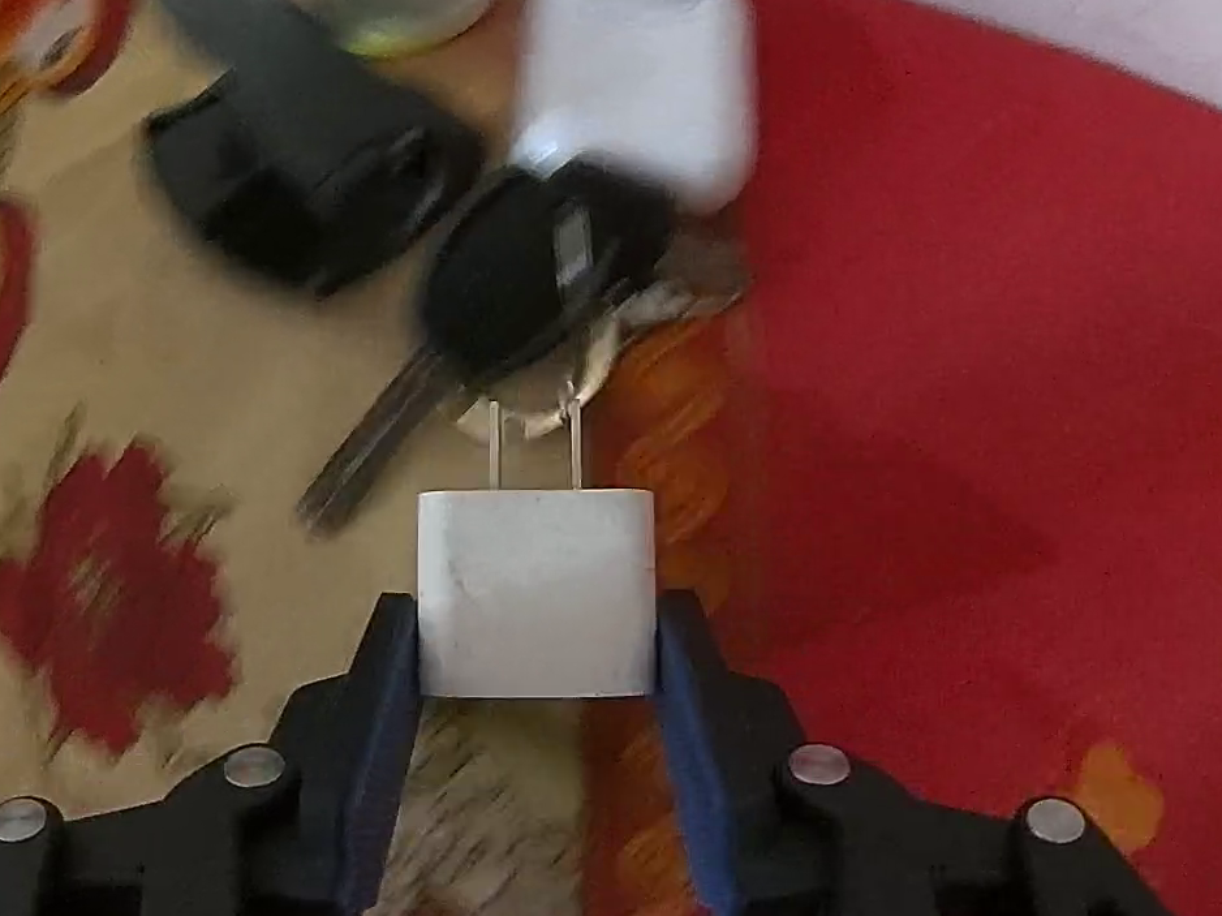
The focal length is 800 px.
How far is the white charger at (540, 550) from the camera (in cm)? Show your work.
Actual span ≈ 3.4 cm
Edge pixels: (417, 550), (654, 550)
Span in pixels = 654 - 417 = 237 px
Distance = focal length × actual span / span in pixels = 800 × 3.4 / 237 = 11.5 cm
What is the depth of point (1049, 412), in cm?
13.7
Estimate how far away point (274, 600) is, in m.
0.137
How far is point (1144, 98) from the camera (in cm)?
16.3
